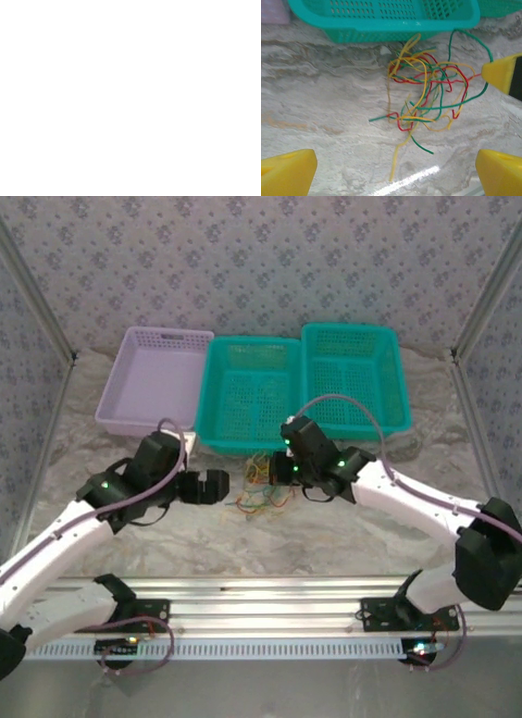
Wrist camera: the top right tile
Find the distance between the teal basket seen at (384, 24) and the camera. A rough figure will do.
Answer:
189 millimeters
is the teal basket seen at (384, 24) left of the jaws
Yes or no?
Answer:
yes
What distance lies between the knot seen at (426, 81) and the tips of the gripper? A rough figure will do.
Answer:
230 millimeters
